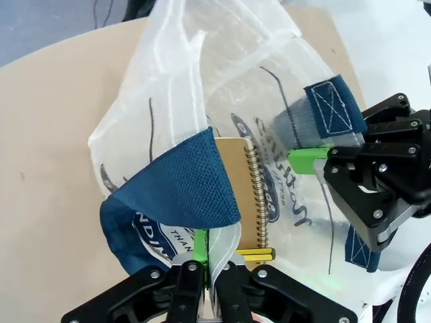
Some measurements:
depth diff the surface at column 48, row 208 - the surface at column 341, row 152 = 167 mm
camera proximity the surface at column 15, row 192 vs the surface at column 318, row 305 = The surface at column 318, row 305
camera range to the surface at column 351, row 184 = 129 mm
the surface at column 343, row 65 or the surface at column 401, row 205 farther away = The surface at column 343, row 65
the surface at column 48, row 208 to the surface at column 401, row 205 straight line = 411 mm
spatial distance the surface at column 15, row 192 to the surface at column 318, row 305 = 409 mm
